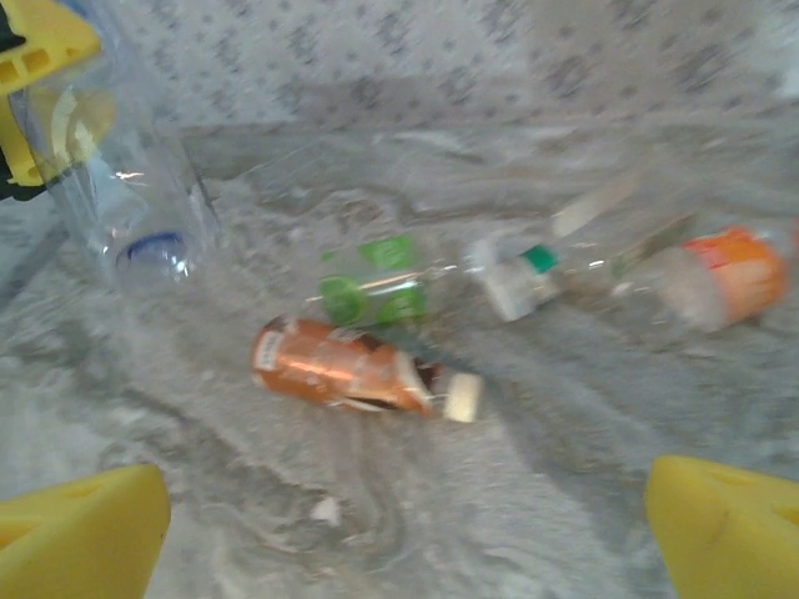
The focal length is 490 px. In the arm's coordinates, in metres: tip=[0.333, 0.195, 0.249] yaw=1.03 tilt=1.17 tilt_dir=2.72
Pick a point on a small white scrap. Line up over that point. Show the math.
Small white scrap: pixel (325, 509)
Going straight down, the gripper lands: below the picture
Error right in the picture ≈ -0.125 m
Error up in the picture ≈ 0.076 m
Picture right, in the arm's axes = (cos(yaw), sin(yaw)) = (cos(1.03), sin(1.03)) = (0.515, 0.857)
Picture up, in the arm's axes = (-sin(yaw), cos(yaw)) = (-0.857, 0.515)
Move = error right × picture right + error up × picture up = -0.125 × (0.515, 0.857) + 0.076 × (-0.857, 0.515) = (-0.130, -0.068) m
Target = tip + move = (0.333, 0.195) + (-0.130, -0.068) = (0.203, 0.127) m
Length of the move = √((-0.130)² + (-0.068)²) = 0.147 m
Lined up already (within 0.02 m)? 0.147 ≥ 0.02, so no
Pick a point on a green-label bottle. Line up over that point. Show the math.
Green-label bottle: pixel (368, 287)
Going straight down, the gripper lands: below the picture
Error right in the picture ≈ -0.075 m
Error up in the picture ≈ 0.216 m
Picture right, in the arm's axes = (cos(yaw), sin(yaw)) = (cos(1.03), sin(1.03)) = (0.515, 0.857)
Picture up, in the arm's axes = (-sin(yaw), cos(yaw)) = (-0.857, 0.515)
Move = error right × picture right + error up × picture up = -0.075 × (0.515, 0.857) + 0.216 × (-0.857, 0.515) = (-0.224, 0.047) m
Target = tip + move = (0.333, 0.195) + (-0.224, 0.047) = (0.109, 0.242) m
Length of the move = √((-0.224)² + 0.047²) = 0.229 m
Lined up already (within 0.02 m)? 0.229 ≥ 0.02, so no
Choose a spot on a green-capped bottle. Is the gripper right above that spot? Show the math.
Green-capped bottle: pixel (524, 272)
Going straight down, the gripper lands: below the picture
Error right in the picture ≈ 0.040 m
Error up in the picture ≈ 0.202 m
Picture right, in the arm's axes = (cos(yaw), sin(yaw)) = (cos(1.03), sin(1.03)) = (0.515, 0.857)
Picture up, in the arm's axes = (-sin(yaw), cos(yaw)) = (-0.857, 0.515)
Move = error right × picture right + error up × picture up = 0.040 × (0.515, 0.857) + 0.202 × (-0.857, 0.515) = (-0.153, 0.138) m
Target = tip + move = (0.333, 0.195) + (-0.153, 0.138) = (0.180, 0.333) m
Length of the move = √((-0.153)² + 0.138²) = 0.206 m
Lined up (within 0.02 m)? 0.206 ≥ 0.02, so no
